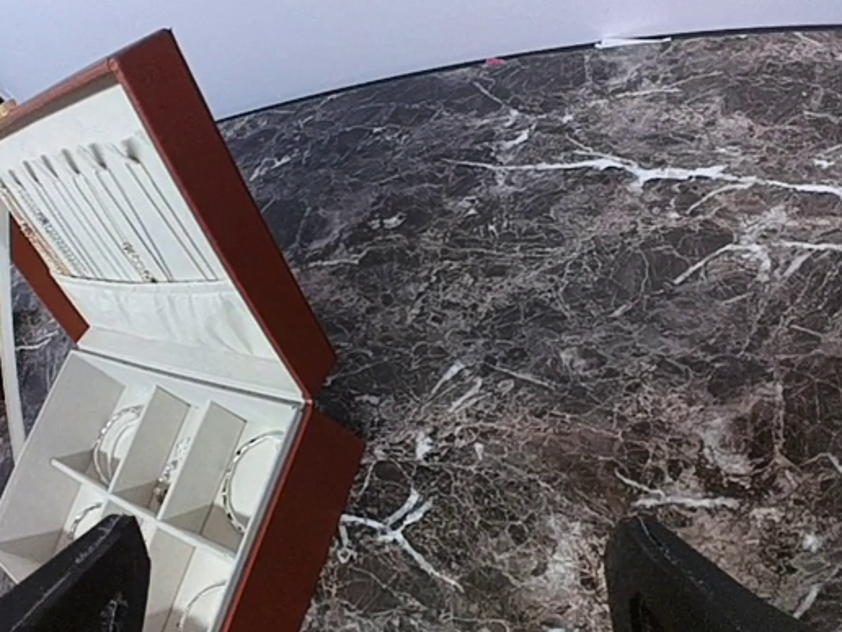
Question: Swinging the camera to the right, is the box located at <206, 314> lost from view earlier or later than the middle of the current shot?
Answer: earlier

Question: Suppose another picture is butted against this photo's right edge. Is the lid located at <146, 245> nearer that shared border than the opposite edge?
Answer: no

